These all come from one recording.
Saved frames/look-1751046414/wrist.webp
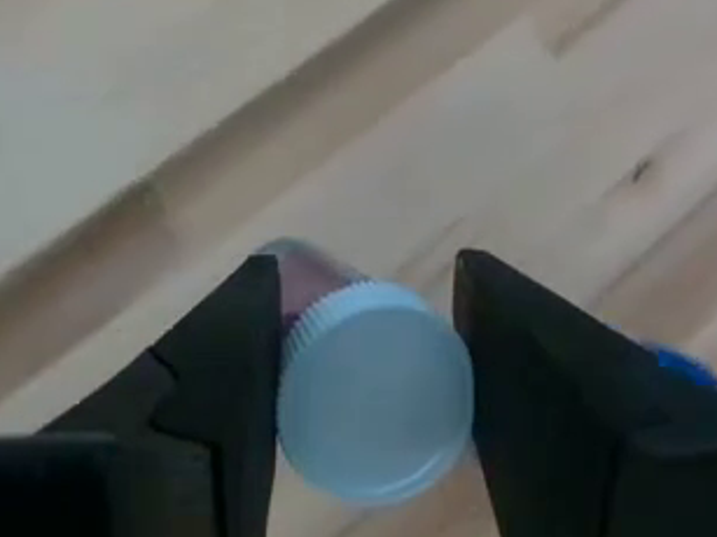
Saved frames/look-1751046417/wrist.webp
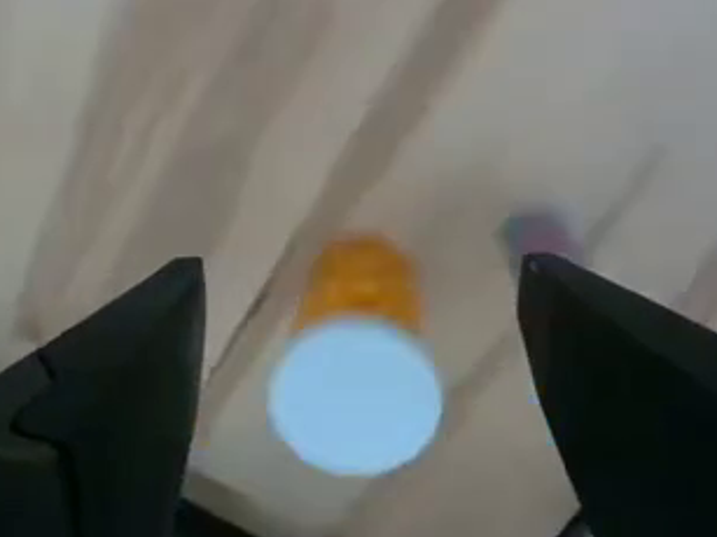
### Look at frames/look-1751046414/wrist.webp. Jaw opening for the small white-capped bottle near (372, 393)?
23 mm.

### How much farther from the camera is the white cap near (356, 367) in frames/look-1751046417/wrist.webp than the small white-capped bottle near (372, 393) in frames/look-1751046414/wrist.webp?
98 mm.

